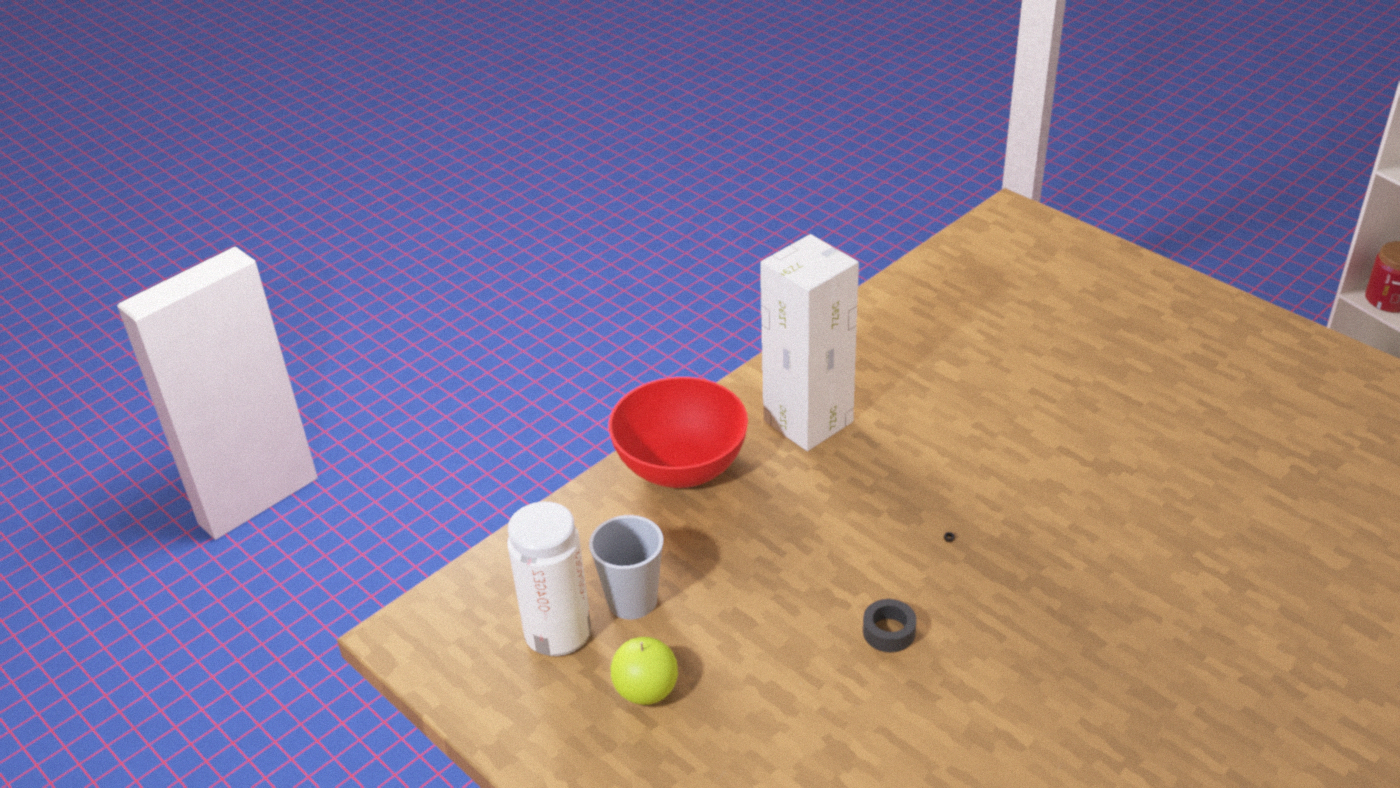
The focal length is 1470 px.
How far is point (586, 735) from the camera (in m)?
1.29
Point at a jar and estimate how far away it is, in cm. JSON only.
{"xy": [549, 578], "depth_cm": 128.7}
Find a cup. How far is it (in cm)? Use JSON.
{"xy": [628, 549], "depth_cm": 140.2}
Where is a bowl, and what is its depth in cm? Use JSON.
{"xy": [678, 430], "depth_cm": 158.1}
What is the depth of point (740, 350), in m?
3.19
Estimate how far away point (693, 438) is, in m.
1.57
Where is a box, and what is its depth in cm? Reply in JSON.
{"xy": [809, 340], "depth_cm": 146.4}
